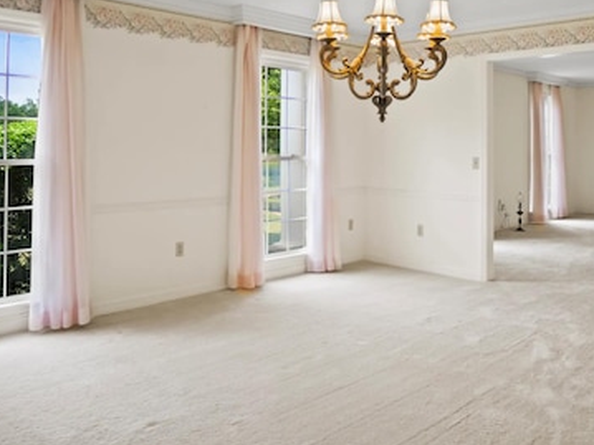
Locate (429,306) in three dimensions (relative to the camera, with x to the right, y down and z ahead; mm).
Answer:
(1174, 740, 5186)

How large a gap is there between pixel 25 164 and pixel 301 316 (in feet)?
8.10

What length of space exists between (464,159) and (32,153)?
4.08m

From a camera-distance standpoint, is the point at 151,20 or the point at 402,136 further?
the point at 402,136

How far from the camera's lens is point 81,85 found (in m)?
4.80

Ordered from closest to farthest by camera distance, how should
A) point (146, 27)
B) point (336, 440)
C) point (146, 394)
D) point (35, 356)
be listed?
point (336, 440)
point (146, 394)
point (35, 356)
point (146, 27)

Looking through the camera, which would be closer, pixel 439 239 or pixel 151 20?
pixel 151 20

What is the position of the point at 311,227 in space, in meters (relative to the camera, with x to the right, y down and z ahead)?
(0.18, 0.05, 6.61)

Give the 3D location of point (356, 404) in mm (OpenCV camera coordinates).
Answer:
(339, 996, 3342)

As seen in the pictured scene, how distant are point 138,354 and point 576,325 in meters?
3.27

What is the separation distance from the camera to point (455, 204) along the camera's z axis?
6.33 metres

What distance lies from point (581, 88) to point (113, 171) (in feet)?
31.8

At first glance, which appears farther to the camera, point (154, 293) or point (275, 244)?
point (275, 244)

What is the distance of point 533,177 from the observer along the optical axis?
10321 millimetres

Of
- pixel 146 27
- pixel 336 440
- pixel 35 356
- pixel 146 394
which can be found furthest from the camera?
pixel 146 27

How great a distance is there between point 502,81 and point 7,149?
764 cm

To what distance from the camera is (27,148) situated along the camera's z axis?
195 inches

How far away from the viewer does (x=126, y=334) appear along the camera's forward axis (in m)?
4.70

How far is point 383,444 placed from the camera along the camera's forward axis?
2.90 meters

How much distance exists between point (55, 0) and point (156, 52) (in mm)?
938

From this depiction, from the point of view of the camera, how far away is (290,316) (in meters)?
5.01

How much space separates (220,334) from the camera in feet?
15.2

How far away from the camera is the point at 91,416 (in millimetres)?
3383
